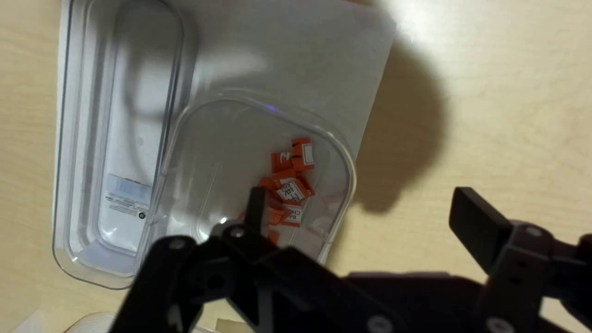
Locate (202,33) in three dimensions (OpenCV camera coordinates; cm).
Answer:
(-8.1, -11.3, 28.8)

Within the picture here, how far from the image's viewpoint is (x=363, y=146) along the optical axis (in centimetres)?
30.0

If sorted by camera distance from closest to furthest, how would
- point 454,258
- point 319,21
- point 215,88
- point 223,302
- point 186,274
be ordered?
point 186,274 < point 319,21 < point 215,88 < point 454,258 < point 223,302

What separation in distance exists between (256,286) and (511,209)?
290 mm

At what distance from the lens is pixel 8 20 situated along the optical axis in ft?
0.990

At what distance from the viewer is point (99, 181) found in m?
0.330

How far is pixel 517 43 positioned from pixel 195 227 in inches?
12.73

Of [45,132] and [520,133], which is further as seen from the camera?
[45,132]

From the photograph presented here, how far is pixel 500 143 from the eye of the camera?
28.9cm

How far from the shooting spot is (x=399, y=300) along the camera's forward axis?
0.087 metres

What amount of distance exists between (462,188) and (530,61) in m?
0.188

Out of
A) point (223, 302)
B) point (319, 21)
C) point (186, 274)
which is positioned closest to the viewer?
point (186, 274)

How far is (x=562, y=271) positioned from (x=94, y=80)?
0.352 m

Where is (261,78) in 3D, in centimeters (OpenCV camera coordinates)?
(-3.2, -7.6, 29.2)

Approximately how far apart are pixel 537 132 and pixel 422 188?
4.05 inches

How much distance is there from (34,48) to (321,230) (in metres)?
0.308

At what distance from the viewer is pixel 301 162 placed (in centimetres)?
30.3

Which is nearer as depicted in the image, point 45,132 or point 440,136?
point 440,136

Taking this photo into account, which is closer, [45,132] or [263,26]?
[263,26]

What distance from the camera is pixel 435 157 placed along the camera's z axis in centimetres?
29.7

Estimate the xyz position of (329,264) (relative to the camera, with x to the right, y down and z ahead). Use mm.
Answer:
(32, 95, 334)

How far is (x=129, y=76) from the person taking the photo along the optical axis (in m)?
0.302

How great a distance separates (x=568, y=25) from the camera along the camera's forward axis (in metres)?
0.262
